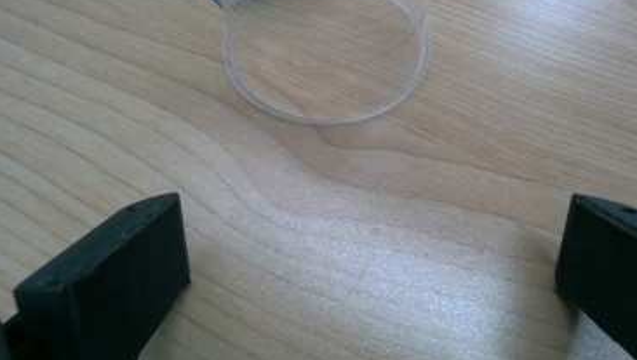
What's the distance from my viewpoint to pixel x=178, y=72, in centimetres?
The camera is 13 centimetres from pixel x=178, y=72.
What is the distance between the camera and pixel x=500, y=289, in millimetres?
Depth: 94 millimetres.
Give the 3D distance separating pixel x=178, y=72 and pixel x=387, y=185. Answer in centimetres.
Around 8 centimetres, point to point.
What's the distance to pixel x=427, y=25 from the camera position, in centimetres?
It's 14 centimetres away.
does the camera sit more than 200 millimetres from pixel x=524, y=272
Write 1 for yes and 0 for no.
0
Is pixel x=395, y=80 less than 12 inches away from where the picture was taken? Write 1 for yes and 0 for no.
1
